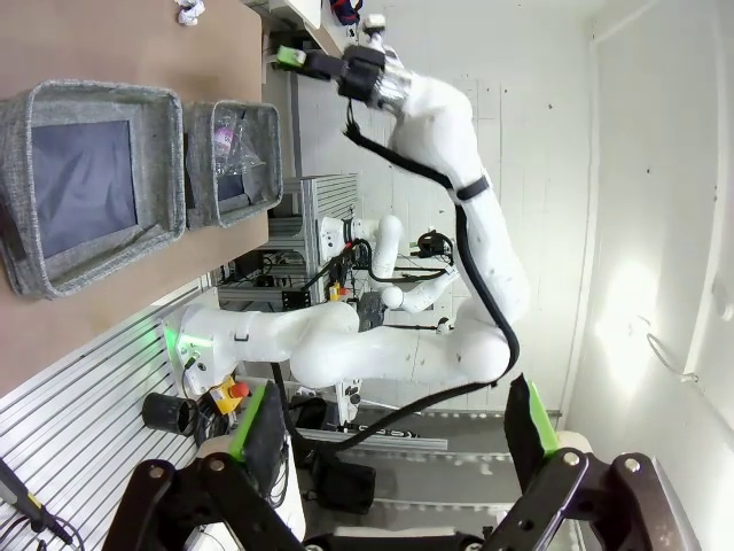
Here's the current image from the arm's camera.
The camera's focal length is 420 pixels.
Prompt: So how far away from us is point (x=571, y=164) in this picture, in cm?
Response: 314cm

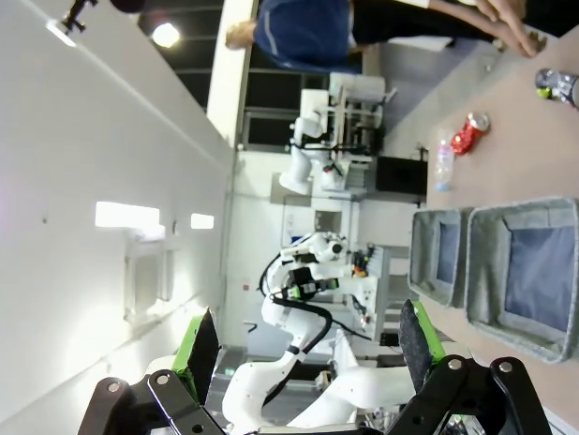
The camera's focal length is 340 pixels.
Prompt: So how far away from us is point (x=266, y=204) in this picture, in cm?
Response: 591cm

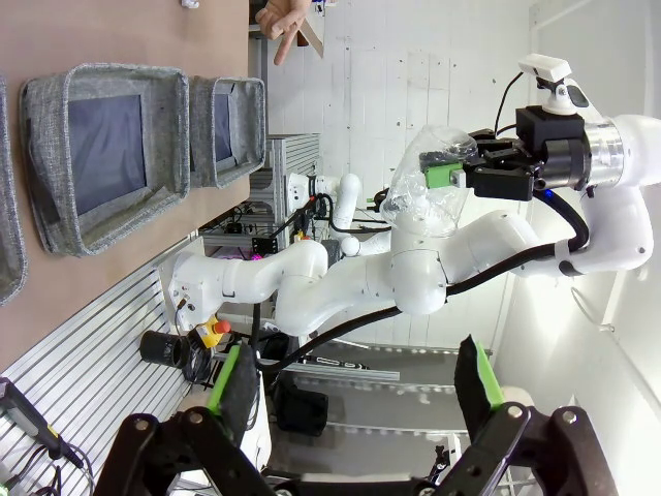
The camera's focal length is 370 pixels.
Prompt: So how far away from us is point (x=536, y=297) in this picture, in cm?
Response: 300cm

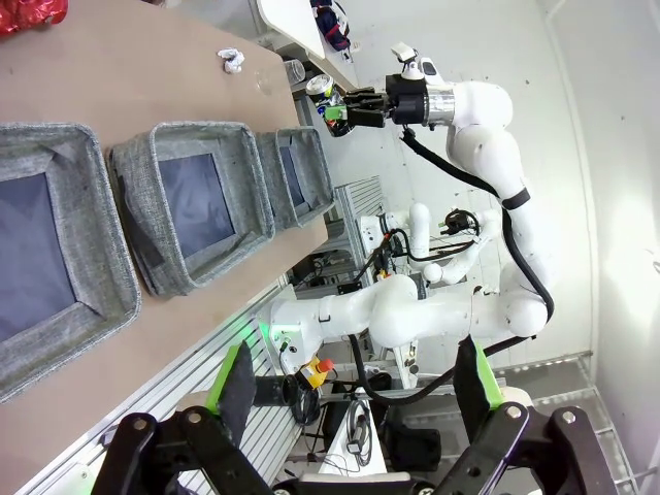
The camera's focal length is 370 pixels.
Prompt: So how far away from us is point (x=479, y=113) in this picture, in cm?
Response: 61cm

